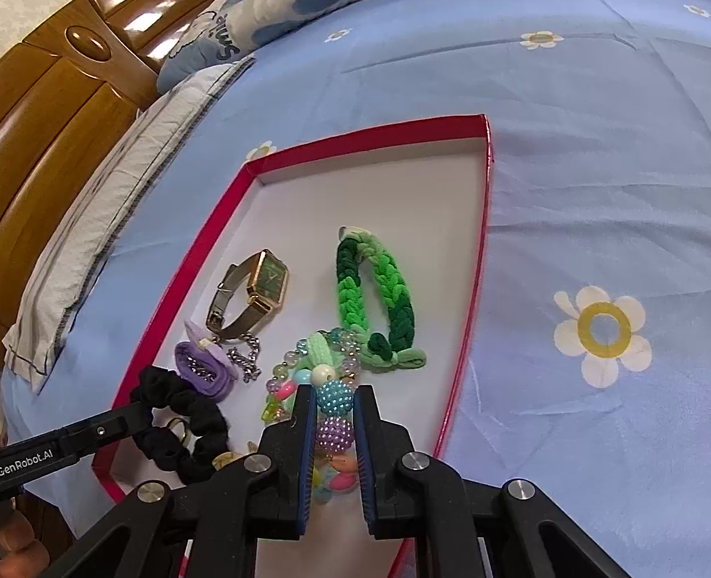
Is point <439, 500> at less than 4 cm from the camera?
nope
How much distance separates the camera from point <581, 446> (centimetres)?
10.2
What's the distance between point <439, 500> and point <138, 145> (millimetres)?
666
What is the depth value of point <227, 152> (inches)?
15.4
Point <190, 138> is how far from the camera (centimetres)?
51.5
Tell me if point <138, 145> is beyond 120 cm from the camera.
nope
